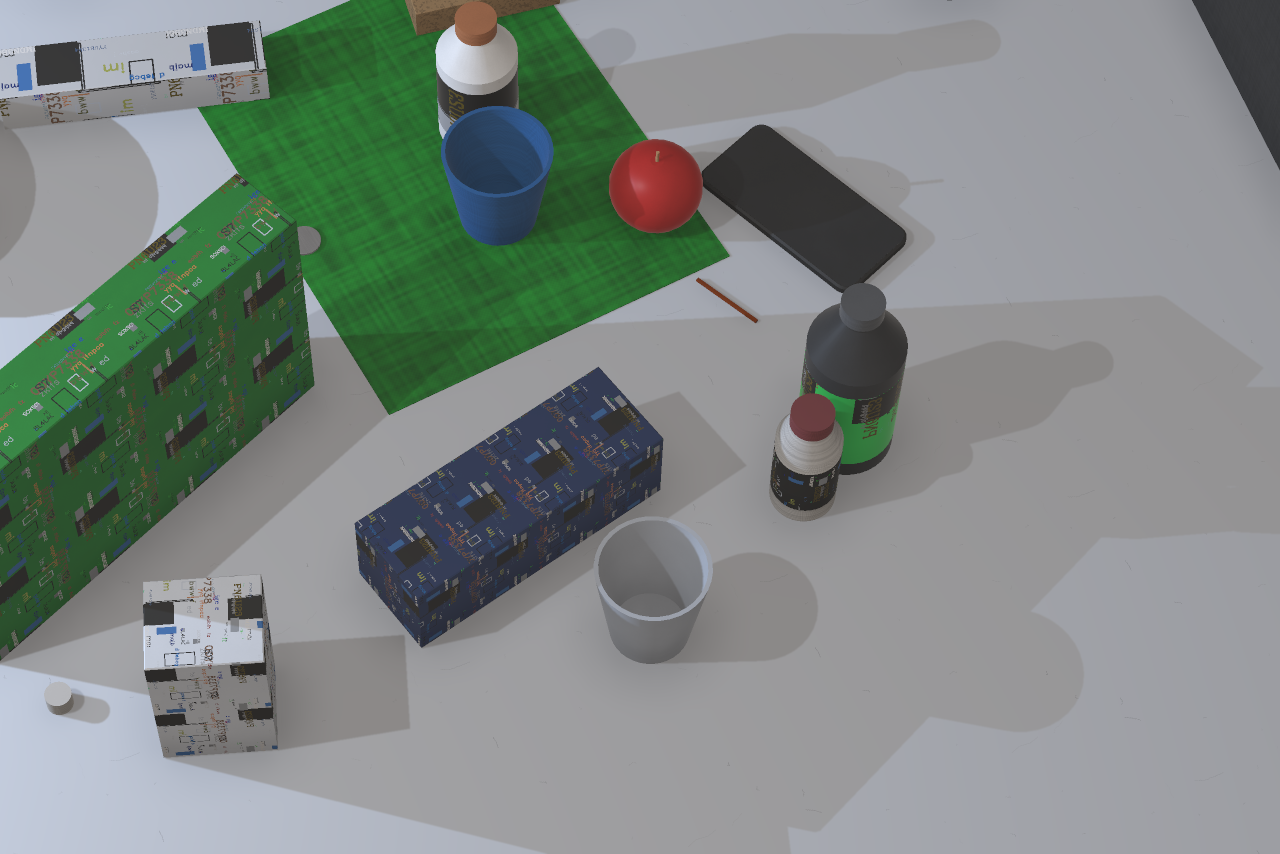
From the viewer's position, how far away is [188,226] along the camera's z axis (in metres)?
2.150

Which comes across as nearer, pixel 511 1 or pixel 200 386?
pixel 200 386

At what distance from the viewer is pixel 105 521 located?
2.206m

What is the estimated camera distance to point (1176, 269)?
94.49 inches

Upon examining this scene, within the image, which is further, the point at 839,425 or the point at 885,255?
the point at 885,255

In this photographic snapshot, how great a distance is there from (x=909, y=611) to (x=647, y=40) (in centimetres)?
51.6

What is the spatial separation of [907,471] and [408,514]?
1.176 feet

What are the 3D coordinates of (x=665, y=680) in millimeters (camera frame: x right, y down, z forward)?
(17, 170, 2217)

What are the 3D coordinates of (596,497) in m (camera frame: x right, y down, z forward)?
(-0.029, 0.048, 2.231)

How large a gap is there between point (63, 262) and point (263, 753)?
0.421 m

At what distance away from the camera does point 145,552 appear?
2257 millimetres

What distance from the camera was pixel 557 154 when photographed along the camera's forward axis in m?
2.438

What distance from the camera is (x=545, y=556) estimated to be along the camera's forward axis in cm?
224.7

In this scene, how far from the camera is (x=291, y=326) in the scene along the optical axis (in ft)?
7.363

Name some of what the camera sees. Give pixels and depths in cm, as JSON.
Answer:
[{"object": "cap", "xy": [59, 698], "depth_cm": 218.3}, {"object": "cup", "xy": [652, 586], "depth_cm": 224.0}]

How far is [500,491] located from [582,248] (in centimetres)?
26.0

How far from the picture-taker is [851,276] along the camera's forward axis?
2379mm

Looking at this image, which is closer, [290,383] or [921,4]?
[290,383]
